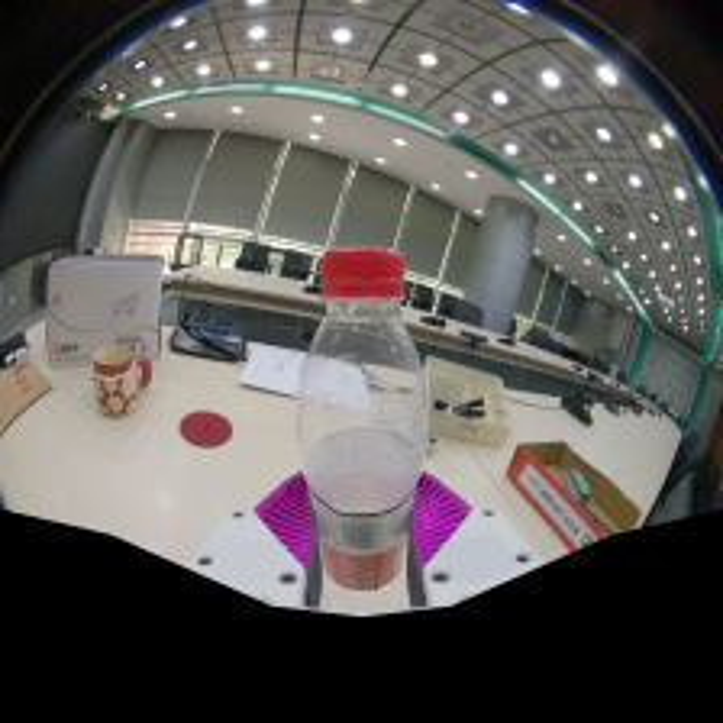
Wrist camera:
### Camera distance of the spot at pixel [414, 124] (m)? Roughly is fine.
approximately 2.4 m

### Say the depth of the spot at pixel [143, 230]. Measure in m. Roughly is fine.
approximately 3.3 m

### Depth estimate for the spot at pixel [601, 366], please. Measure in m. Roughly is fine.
approximately 6.2 m

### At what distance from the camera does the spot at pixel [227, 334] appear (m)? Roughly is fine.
approximately 0.7 m

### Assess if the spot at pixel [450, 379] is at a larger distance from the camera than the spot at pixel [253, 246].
nope

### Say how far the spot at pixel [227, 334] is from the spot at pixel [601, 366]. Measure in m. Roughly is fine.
approximately 9.4 m

